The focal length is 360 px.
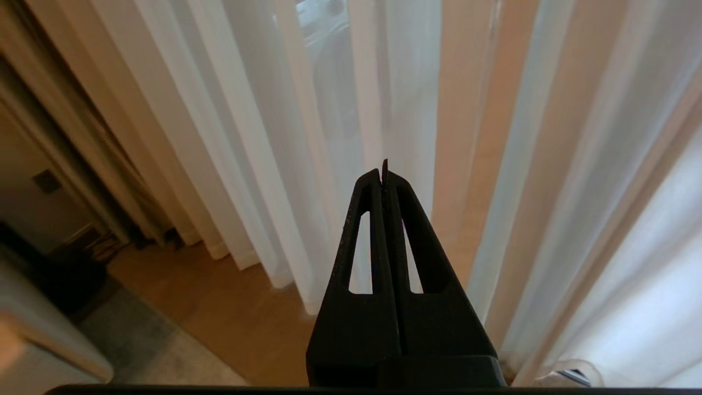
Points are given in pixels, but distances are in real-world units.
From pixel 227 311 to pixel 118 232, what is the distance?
62.7cm

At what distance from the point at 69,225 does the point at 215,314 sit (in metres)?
0.84

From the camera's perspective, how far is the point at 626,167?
1.384 feet

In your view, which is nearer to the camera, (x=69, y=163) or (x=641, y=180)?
(x=641, y=180)

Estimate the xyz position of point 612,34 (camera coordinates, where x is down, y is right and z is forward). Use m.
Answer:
(-0.163, 0.254, 0.340)

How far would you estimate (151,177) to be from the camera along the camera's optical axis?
1.25 metres

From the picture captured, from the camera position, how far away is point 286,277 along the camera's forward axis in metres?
1.30

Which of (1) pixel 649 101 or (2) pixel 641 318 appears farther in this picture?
(2) pixel 641 318

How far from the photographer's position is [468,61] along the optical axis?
322 millimetres

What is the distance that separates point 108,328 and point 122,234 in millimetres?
389

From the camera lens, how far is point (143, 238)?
61.44 inches

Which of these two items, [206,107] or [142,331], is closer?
[206,107]

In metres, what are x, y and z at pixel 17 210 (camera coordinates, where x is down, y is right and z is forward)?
(0.031, -1.293, 1.388)

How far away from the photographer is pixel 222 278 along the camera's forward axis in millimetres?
1385

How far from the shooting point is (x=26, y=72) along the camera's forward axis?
102.3 centimetres

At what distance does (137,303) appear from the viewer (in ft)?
4.46

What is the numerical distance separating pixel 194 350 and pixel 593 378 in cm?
119.4
